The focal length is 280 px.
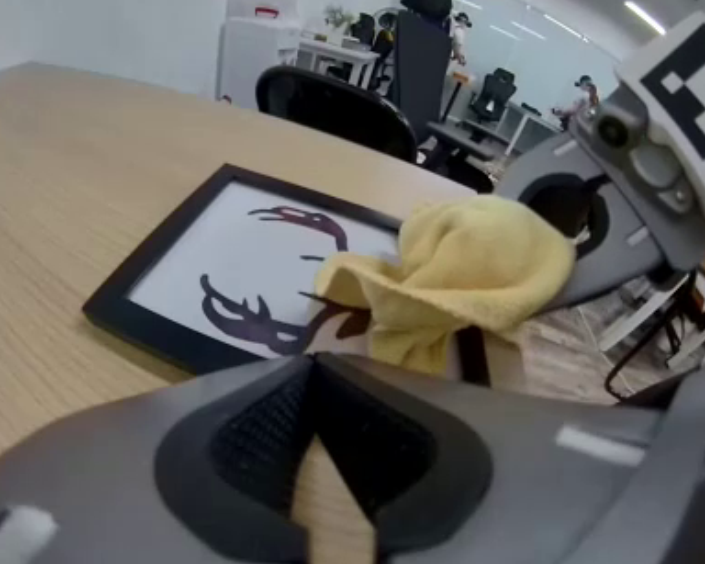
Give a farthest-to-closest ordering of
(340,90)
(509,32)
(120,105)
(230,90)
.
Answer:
1. (509,32)
2. (230,90)
3. (340,90)
4. (120,105)

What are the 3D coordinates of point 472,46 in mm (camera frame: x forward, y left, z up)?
(3098, -1947, 3300)

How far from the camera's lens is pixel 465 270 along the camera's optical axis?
111mm

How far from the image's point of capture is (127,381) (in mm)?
98

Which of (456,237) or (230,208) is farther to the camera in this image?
(230,208)

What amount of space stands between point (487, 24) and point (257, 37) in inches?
160.66

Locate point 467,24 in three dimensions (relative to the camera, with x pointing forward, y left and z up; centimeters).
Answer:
(284.9, -183.8, 350.1)

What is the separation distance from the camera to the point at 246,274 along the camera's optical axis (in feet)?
0.48

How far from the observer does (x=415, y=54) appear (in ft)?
2.62

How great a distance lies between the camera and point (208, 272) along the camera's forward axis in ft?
0.45

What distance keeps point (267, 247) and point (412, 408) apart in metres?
0.12

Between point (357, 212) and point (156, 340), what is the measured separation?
16.1 cm

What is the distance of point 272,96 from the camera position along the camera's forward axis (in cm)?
54.9

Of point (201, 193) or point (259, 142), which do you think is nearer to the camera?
point (201, 193)

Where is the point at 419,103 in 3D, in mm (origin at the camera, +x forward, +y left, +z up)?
(957, -292, 689)

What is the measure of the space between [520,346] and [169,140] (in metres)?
0.35

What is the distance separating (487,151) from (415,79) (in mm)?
416

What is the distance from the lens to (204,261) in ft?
0.46

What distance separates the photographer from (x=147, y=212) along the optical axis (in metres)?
0.15

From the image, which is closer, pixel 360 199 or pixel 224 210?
pixel 224 210

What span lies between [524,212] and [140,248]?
0.20 meters

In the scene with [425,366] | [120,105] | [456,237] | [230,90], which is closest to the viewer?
[456,237]

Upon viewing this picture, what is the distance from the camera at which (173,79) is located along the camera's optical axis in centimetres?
73.9
